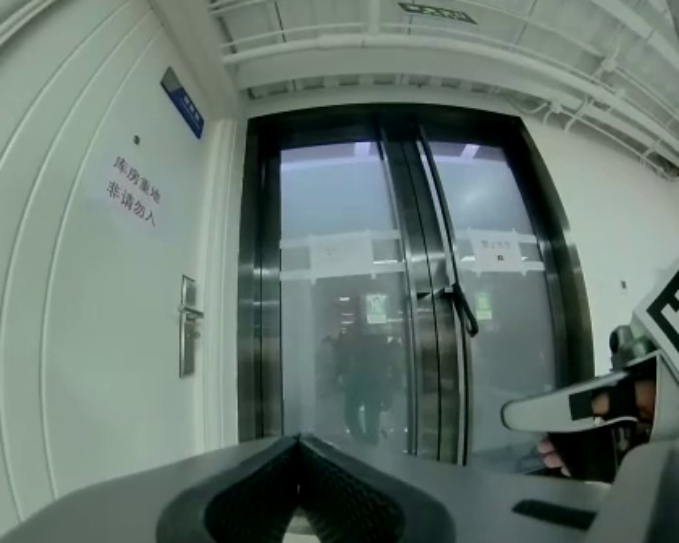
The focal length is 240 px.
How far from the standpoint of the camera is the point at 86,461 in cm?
21.2

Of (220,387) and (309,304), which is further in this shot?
(309,304)

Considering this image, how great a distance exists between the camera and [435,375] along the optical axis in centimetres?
107.1

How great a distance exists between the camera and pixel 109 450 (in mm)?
275

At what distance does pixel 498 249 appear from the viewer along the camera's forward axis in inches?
51.39

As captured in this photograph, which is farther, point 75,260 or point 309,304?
point 309,304

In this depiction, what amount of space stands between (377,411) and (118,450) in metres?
1.02

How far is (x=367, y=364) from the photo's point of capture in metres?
1.09

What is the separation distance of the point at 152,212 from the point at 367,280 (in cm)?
95.5

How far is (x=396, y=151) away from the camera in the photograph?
147.5 centimetres

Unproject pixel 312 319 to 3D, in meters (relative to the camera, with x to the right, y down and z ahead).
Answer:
(-0.127, 0.230, 1.165)

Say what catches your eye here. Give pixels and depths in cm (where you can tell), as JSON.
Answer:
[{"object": "lock plate", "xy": [189, 332], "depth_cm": 68.7}, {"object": "dark glass double door", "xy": [413, 294]}]

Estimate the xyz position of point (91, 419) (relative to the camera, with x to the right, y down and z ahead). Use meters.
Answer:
(-0.476, 0.270, 0.263)

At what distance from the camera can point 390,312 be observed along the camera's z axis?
117.5cm

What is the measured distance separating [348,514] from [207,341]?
2.778ft

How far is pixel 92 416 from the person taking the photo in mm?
268

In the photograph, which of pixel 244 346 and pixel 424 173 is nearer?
pixel 244 346

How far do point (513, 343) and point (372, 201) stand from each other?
41.33 inches
